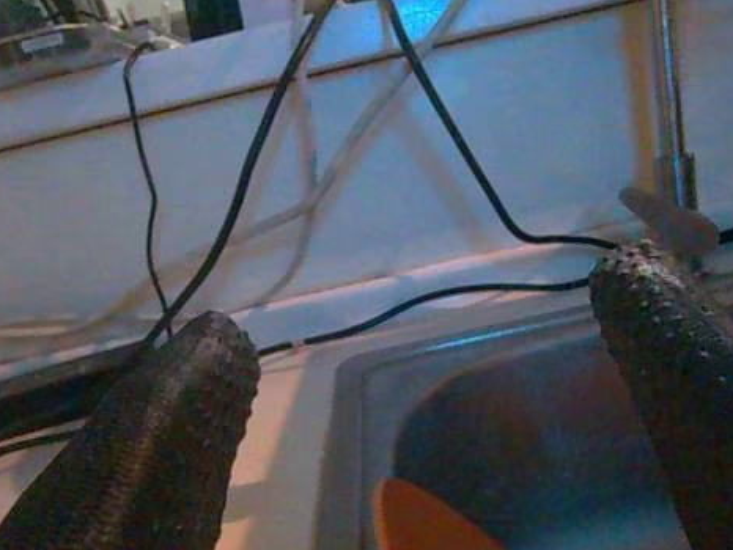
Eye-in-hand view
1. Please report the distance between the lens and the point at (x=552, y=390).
About 42.9 cm.
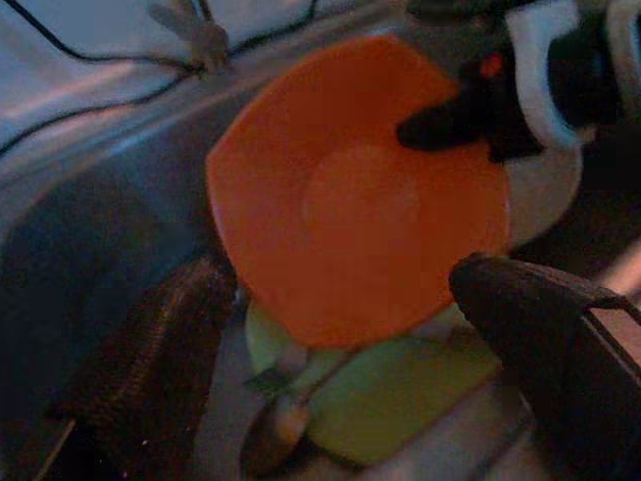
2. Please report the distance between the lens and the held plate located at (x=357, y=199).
About 30.9 cm.
